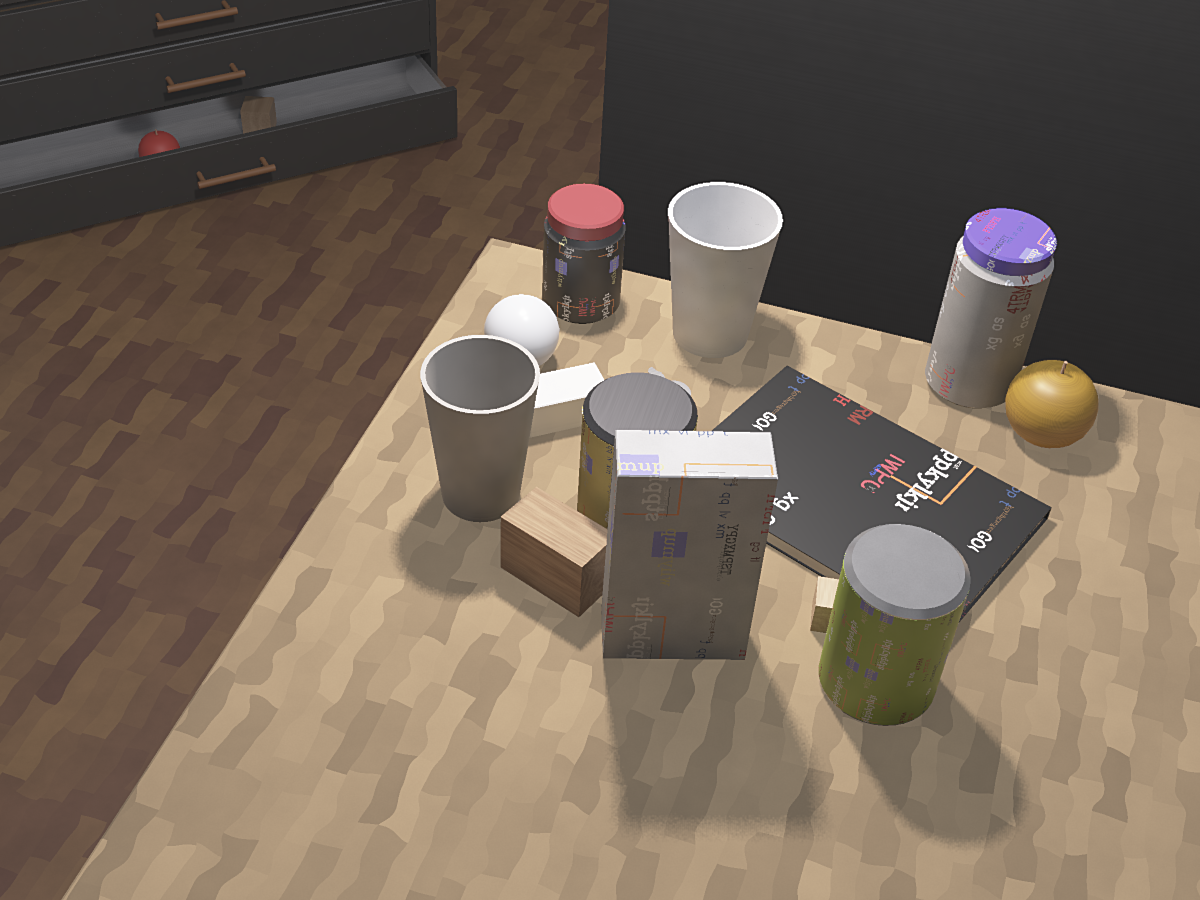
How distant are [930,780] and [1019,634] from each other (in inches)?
5.44

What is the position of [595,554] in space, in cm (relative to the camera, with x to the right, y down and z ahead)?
(-0.3, 6.6, 98.3)

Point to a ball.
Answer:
[525,325]

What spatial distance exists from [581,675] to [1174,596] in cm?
40.7

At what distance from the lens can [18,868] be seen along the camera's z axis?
5.250ft

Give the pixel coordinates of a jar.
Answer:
(583, 253)

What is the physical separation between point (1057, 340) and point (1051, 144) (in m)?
0.230

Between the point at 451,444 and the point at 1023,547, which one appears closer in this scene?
the point at 451,444

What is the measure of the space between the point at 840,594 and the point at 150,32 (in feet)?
5.837

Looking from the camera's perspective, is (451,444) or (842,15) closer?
(451,444)

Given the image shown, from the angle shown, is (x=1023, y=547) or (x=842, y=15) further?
(x=842, y=15)

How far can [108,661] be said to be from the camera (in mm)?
1795

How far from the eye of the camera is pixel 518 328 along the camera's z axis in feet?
3.739

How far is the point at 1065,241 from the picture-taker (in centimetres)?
152.7

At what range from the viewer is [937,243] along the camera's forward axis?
1.575 metres

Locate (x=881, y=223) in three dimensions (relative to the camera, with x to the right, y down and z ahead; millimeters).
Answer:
(286, -230, 1580)

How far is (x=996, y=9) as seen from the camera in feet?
4.575

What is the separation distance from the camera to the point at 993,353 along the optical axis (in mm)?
1129

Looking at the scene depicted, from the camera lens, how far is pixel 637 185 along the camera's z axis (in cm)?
164.4
